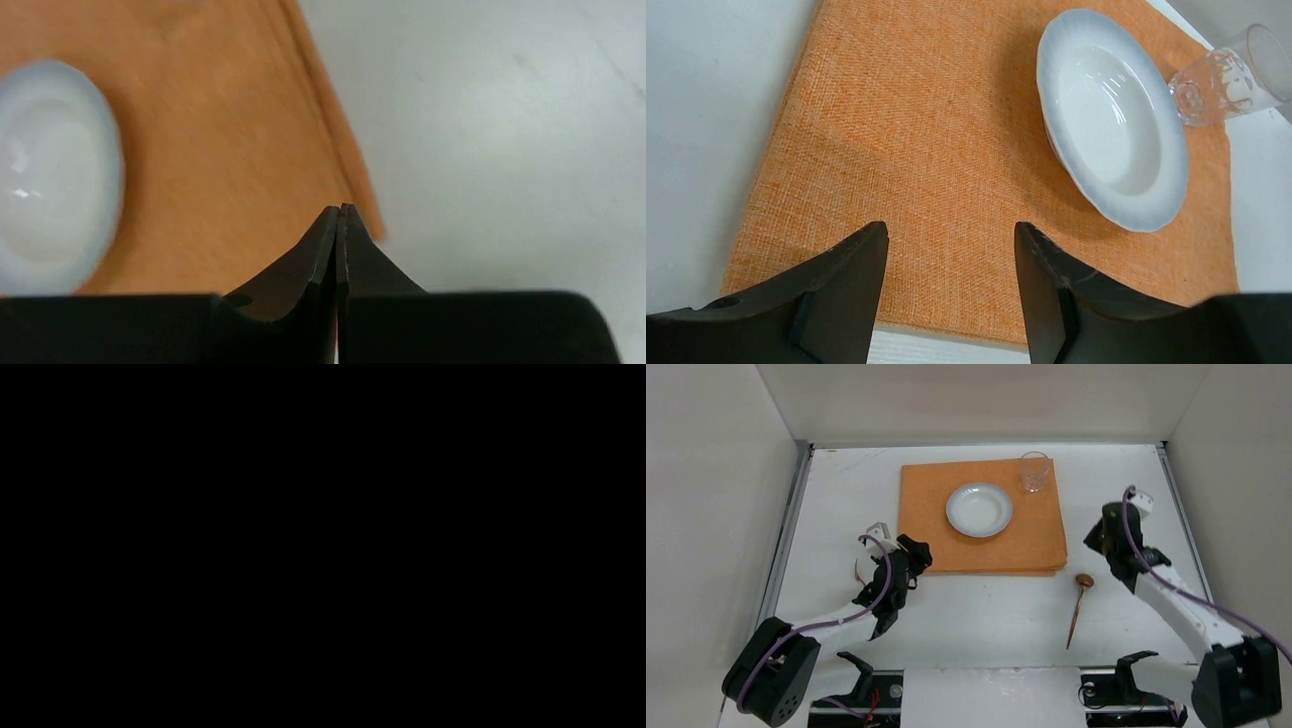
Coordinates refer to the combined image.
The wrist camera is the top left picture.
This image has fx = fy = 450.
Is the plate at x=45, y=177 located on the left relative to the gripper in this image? Yes.
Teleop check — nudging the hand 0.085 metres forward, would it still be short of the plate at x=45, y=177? Yes.
